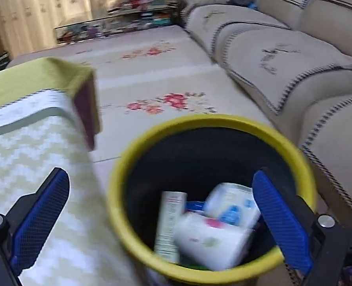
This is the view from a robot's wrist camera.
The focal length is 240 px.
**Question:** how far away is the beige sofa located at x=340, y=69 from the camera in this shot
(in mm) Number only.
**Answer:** 813

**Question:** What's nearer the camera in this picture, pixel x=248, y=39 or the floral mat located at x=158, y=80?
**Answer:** pixel x=248, y=39

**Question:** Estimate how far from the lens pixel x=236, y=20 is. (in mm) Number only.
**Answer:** 1333

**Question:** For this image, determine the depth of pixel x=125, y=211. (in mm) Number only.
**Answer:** 251

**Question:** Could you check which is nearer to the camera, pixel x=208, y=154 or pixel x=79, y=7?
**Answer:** pixel x=208, y=154

